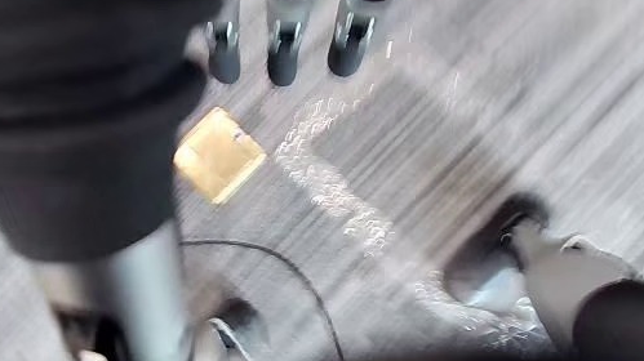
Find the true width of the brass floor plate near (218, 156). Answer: roughly 11.4 centimeters
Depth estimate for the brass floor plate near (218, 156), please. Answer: The depth is 59.4 centimeters.
